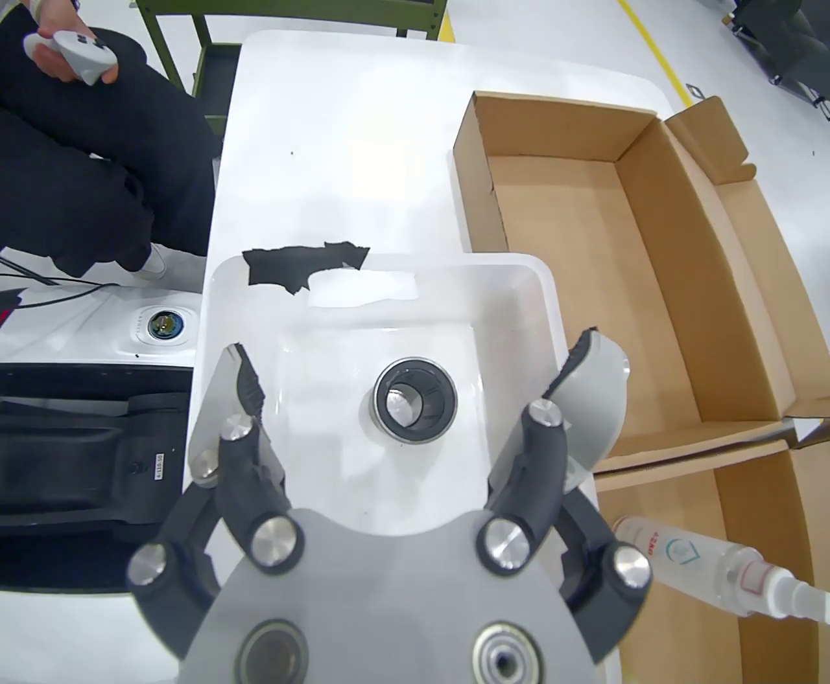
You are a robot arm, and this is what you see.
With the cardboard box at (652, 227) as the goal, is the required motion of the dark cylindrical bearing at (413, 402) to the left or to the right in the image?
right
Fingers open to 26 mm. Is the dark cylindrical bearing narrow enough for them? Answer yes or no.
no
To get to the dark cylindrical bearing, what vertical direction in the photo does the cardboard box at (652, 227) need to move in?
down
